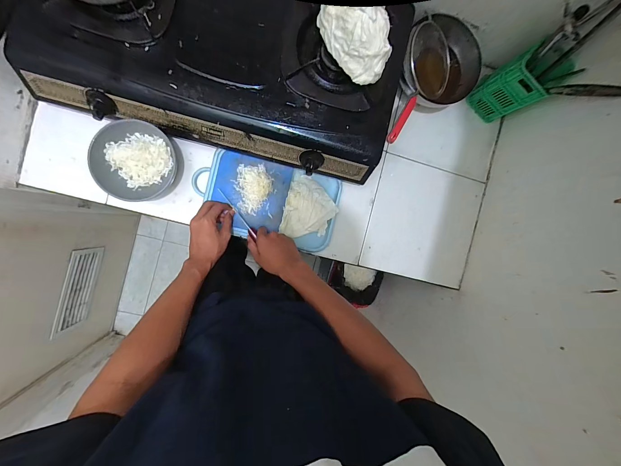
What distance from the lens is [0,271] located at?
27.43 inches

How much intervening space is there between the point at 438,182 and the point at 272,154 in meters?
0.43

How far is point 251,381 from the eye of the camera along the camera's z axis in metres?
0.31

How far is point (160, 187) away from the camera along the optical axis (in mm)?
616

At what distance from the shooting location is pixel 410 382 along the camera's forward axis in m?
0.36

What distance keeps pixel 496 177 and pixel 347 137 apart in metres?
0.43

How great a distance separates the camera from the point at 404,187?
0.70 m

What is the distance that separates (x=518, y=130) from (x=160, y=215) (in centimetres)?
87.8

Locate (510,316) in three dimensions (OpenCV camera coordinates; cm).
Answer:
(43.3, 18.1, 59.6)

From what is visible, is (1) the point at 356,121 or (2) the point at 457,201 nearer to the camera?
(1) the point at 356,121

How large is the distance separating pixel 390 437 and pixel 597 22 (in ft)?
2.45

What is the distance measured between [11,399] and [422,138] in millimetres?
1378

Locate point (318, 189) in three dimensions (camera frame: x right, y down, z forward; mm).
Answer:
(20, -105, 656)

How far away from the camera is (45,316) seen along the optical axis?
873mm

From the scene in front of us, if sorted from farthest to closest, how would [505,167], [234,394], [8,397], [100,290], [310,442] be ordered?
[100,290], [8,397], [505,167], [234,394], [310,442]

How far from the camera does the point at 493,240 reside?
696 mm

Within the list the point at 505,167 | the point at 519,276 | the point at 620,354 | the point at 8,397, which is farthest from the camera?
the point at 8,397

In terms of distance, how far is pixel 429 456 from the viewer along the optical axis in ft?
0.79

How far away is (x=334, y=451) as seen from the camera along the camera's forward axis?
0.808ft

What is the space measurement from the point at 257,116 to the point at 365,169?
249 millimetres

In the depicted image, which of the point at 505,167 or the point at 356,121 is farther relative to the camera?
the point at 505,167

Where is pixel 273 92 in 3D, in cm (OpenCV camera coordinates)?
(-7.0, -27.1, 53.2)

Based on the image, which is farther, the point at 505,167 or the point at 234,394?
the point at 505,167
